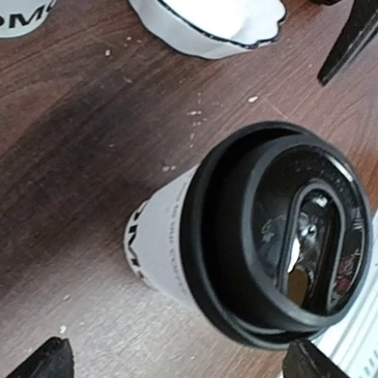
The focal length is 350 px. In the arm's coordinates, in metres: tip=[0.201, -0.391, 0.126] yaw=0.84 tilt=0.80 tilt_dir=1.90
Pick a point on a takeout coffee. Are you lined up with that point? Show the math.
Takeout coffee: at (249, 232)
Spot straight below the gripper: (91, 310)
Gap right in the picture ~ 0.019 m
Gap up in the picture ~ 0.039 m
Picture right, in the arm's axes = (cos(yaw), sin(yaw)) = (cos(0.84), sin(0.84)) = (0.667, 0.745)
Picture up, in the arm's axes = (-sin(yaw), cos(yaw)) = (-0.745, 0.667)
Move = gap right * picture right + gap up * picture up = 0.019 * (0.667, 0.745) + 0.039 * (-0.745, 0.667) = (-0.016, 0.040) m
Target = tip + move = (0.201, -0.391) + (-0.016, 0.040) = (0.185, -0.351) m
Distance to move = sqrt((-0.016)**2 + 0.040**2) = 0.043 m
Lined up (within 0.02 m)? 0.043 >= 0.02, so no
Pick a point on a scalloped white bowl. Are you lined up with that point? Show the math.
Scalloped white bowl: at (167, 23)
Spot straight below the gripper: (91, 310)
Gap right in the picture ~ 0.030 m
Gap up in the picture ~ 0.185 m
Picture right, in the arm's axes = (cos(yaw), sin(yaw)) = (cos(0.84), sin(0.84)) = (0.667, 0.745)
Picture up, in the arm's axes = (-sin(yaw), cos(yaw)) = (-0.745, 0.667)
Move = gap right * picture right + gap up * picture up = 0.030 * (0.667, 0.745) + 0.185 * (-0.745, 0.667) = (-0.118, 0.146) m
Target = tip + move = (0.201, -0.391) + (-0.118, 0.146) = (0.083, -0.245) m
Distance to move = sqrt((-0.118)**2 + 0.146**2) = 0.188 m
Lined up (within 0.02 m)? 0.188 >= 0.02, so no
